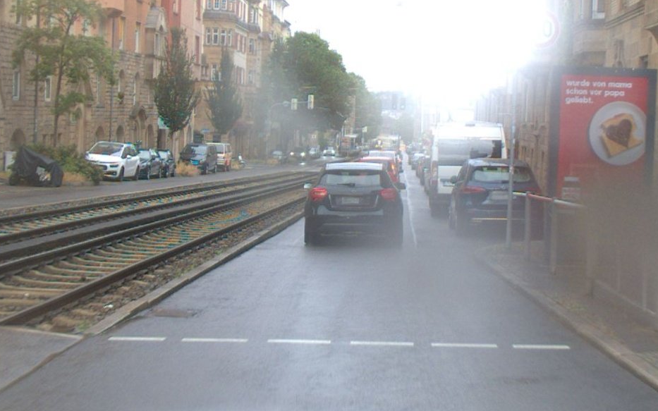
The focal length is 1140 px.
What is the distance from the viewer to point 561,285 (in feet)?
41.3

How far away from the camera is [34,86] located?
53098mm

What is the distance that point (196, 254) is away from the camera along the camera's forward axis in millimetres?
17415

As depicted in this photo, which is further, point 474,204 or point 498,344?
point 474,204

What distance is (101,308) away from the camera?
11771 mm

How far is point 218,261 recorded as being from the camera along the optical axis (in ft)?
51.9

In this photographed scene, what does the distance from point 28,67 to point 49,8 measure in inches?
263

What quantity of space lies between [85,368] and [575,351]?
3680 millimetres

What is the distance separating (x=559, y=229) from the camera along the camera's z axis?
14.6 metres

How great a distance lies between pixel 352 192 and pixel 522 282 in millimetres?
6901

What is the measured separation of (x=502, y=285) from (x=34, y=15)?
34368 mm

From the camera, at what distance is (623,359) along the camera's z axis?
844cm

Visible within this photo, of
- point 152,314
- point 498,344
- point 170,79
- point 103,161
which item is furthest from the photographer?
point 170,79

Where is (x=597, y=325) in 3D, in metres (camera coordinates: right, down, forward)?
(2.31, 0.98, 9.79)

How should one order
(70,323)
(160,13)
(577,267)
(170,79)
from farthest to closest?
(160,13) → (170,79) → (577,267) → (70,323)

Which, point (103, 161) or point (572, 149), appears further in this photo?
point (103, 161)

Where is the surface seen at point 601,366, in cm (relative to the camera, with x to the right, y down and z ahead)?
(196, 110, 820)

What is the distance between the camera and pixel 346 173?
19.6m

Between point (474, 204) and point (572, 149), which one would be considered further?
point (474, 204)

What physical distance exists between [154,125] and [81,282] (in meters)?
65.6

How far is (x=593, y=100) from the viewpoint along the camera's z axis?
1513cm

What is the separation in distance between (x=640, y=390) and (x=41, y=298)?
281 inches

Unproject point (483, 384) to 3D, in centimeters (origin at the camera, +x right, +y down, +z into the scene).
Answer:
(103, 113, 761)
